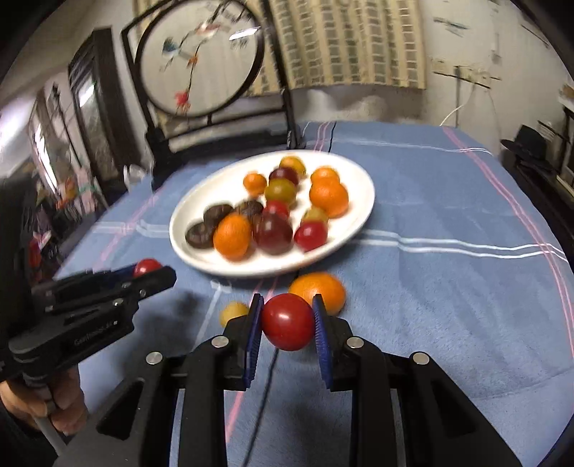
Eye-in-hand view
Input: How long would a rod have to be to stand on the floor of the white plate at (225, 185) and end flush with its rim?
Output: around 1.3 in
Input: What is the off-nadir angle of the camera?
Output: around 50 deg
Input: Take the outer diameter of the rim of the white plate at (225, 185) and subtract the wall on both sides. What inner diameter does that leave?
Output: around 9.7 in
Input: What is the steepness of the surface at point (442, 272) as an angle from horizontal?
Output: around 0 deg
